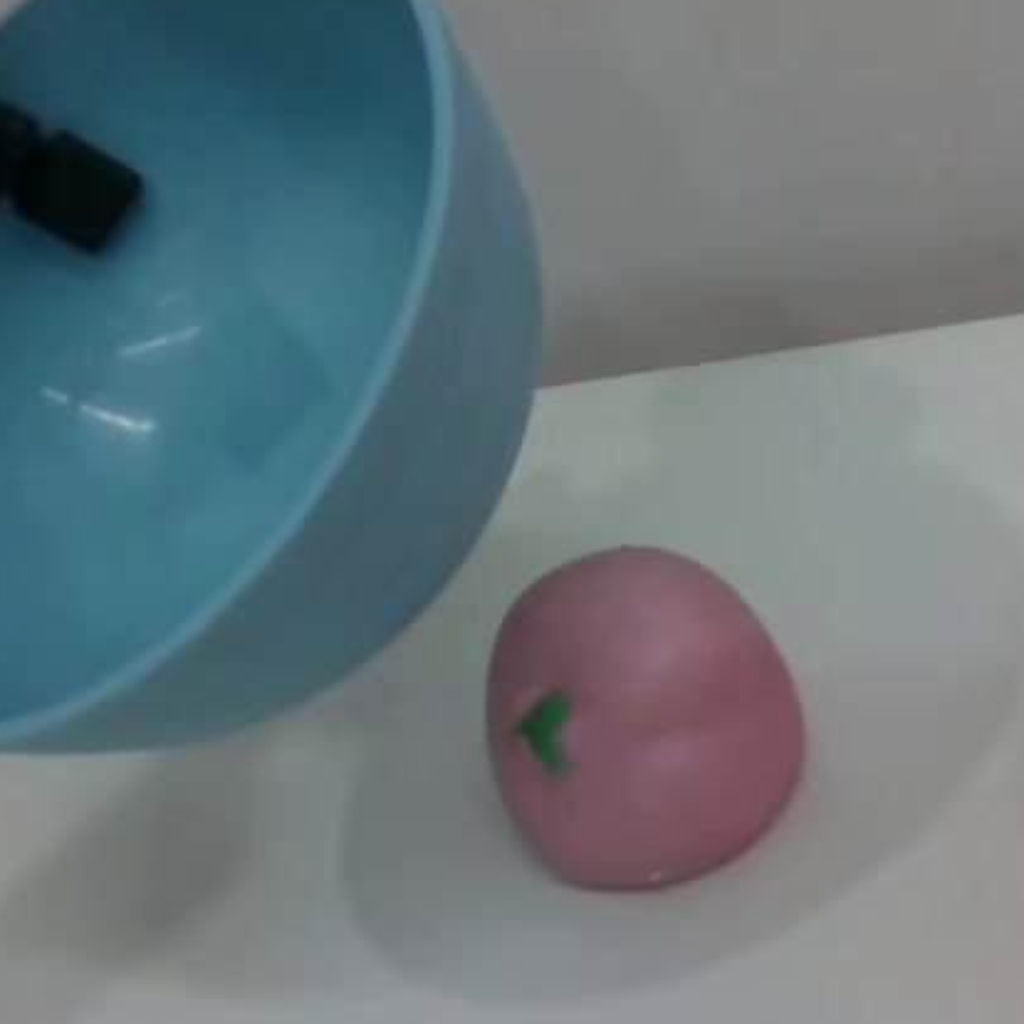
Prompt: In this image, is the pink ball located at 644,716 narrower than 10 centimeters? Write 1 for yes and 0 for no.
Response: 1

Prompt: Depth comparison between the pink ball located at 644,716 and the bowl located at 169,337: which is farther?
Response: The bowl.

